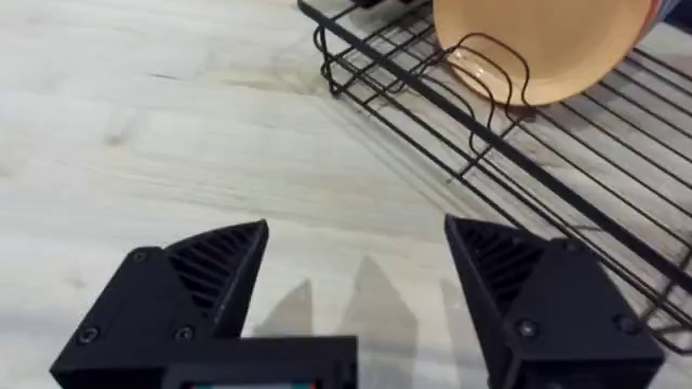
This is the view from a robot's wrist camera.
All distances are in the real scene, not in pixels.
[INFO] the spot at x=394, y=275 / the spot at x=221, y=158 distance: 0.180 meters
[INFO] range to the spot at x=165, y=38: 0.425 meters
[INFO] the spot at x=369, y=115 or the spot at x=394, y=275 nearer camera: the spot at x=394, y=275
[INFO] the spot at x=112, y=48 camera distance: 0.415 meters
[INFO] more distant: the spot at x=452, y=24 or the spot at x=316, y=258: the spot at x=452, y=24
